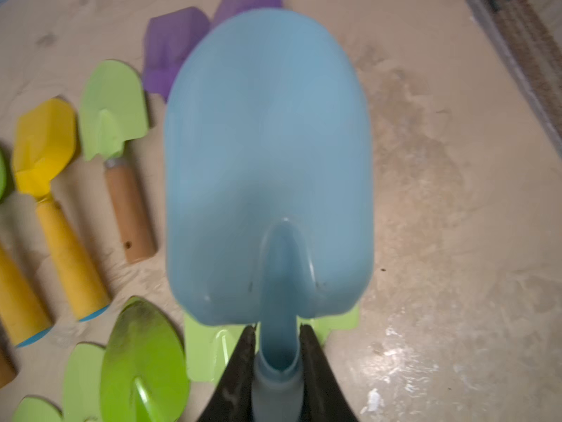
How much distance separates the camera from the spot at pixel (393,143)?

Approximately 203 mm.

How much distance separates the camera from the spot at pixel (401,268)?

Approximately 196 mm.

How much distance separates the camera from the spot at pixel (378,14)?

Approximately 212 mm.

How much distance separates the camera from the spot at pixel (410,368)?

Approximately 191 mm.

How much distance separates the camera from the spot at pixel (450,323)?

Approximately 190 mm.

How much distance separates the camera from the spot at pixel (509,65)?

Approximately 203 mm.

